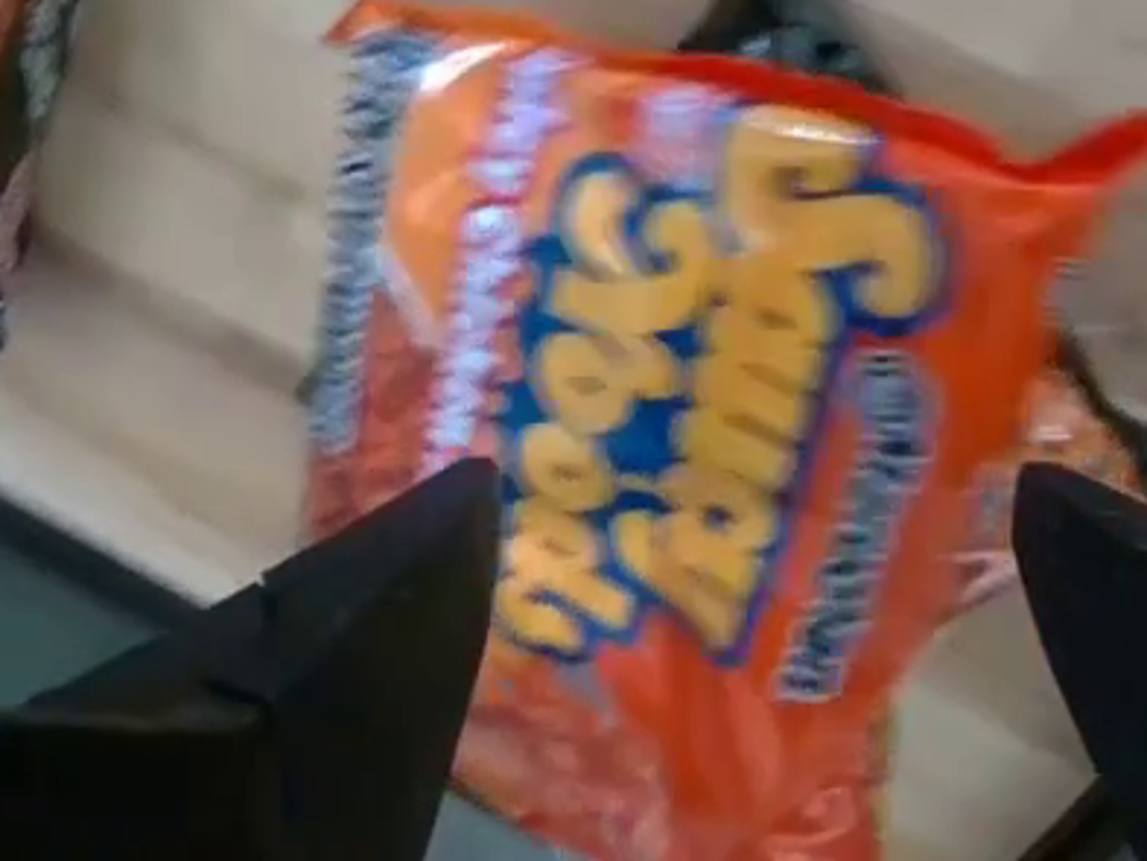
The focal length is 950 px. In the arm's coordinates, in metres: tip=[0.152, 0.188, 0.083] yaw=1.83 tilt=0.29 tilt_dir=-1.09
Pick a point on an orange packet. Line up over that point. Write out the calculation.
Orange packet: at (698, 474)
Where the gripper would land: (786, 434)
Offset right in the image ~ -0.011 m
Offset up in the image ~ -0.007 m
Image right, in the arm's axes = (cos(yaw), sin(yaw)) = (cos(1.83), sin(1.83)) = (-0.256, 0.967)
Image up, in the arm's axes = (-sin(yaw), cos(yaw)) = (-0.967, -0.256)
Move = offset right * image right + offset up * image up = -0.011 * (-0.256, 0.967) + (-0.007) * (-0.967, -0.256) = (0.010, -0.009) m
Target = tip + move = (0.152, 0.188) + (0.010, -0.009) = (0.162, 0.179) m
Length of the move = sqrt(0.010**2 + (-0.009)**2) = 0.013 m
Already lined up (within 0.02 m)? 0.013 < 0.02, so yes
